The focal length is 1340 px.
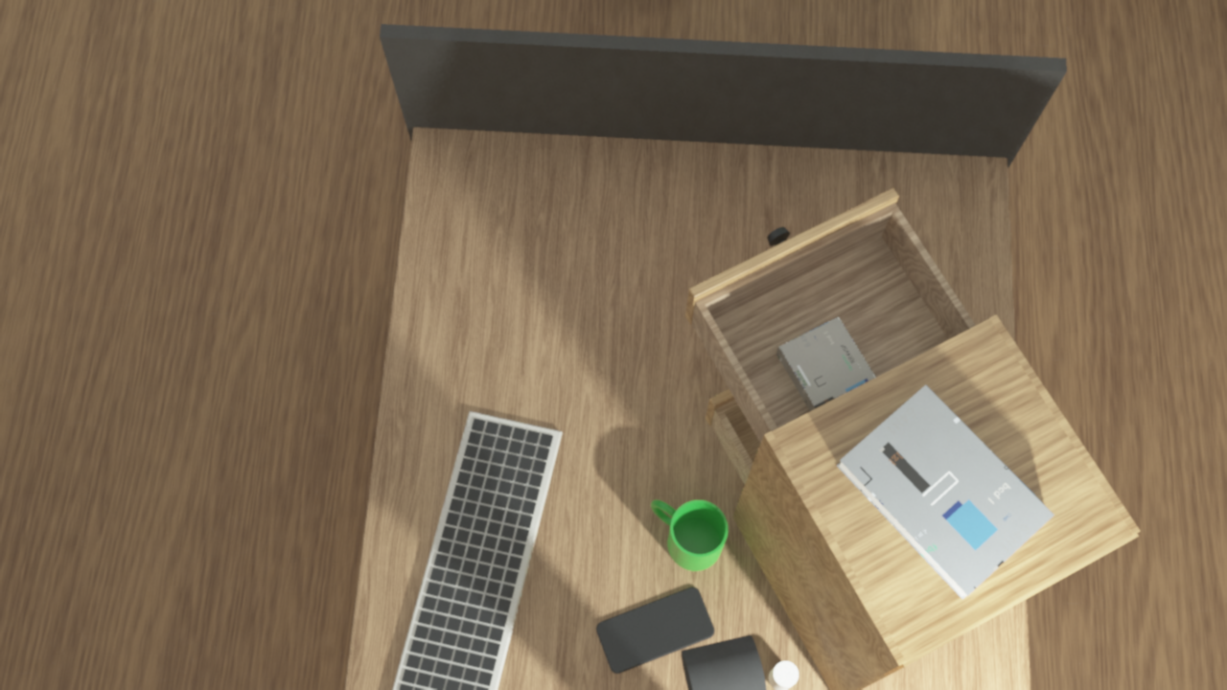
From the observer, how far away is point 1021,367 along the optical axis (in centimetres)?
143.1

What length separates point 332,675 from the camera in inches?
92.28

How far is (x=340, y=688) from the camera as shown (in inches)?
91.98

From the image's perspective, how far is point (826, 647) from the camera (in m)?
1.610

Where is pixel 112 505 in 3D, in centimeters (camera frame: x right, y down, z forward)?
(-91.7, 29.4, 244.6)

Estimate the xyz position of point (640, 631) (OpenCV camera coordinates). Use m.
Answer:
(0.035, 0.371, 1.731)

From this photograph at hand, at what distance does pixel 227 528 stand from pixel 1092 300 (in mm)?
1685

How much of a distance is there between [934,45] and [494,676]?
1.696 metres

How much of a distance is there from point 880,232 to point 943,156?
17.98 inches

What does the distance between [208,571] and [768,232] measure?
1208 millimetres

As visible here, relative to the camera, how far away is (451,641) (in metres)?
1.719

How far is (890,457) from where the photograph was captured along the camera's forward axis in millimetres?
1375

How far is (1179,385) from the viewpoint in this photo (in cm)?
251.9

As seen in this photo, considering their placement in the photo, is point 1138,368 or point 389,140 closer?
point 1138,368

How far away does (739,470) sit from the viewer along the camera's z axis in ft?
5.518

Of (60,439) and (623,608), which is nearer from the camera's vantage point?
(623,608)

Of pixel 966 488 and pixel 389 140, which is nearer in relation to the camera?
pixel 966 488
